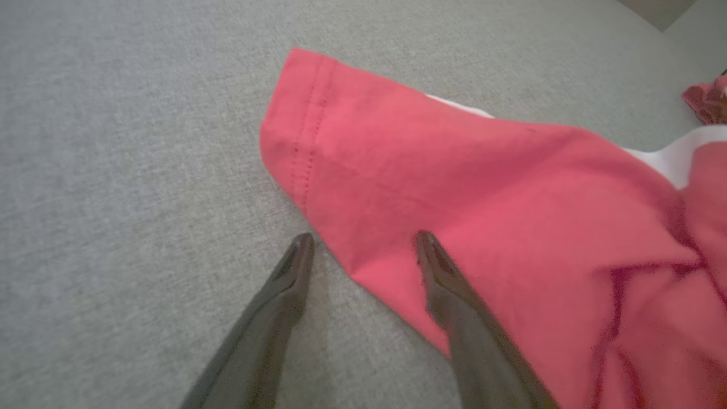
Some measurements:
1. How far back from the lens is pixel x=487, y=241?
10.3 centimeters
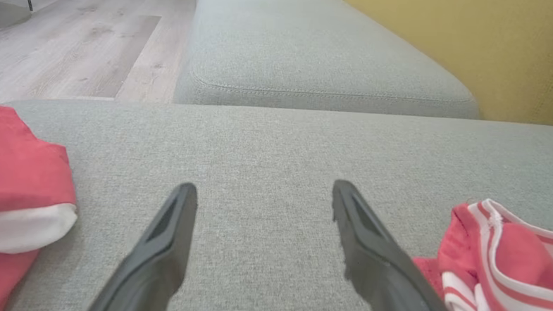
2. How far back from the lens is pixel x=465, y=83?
73.6 centimeters
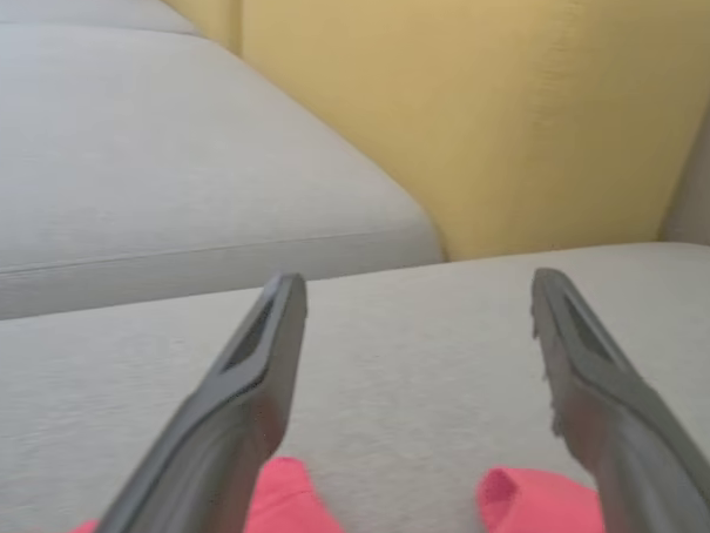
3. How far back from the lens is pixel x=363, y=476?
26.5 centimeters
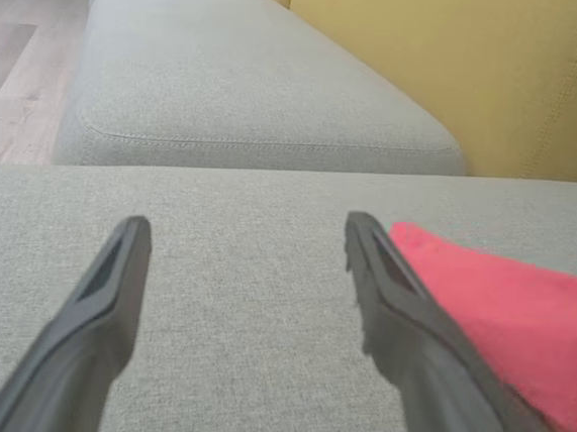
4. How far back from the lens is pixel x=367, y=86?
79.7 centimeters
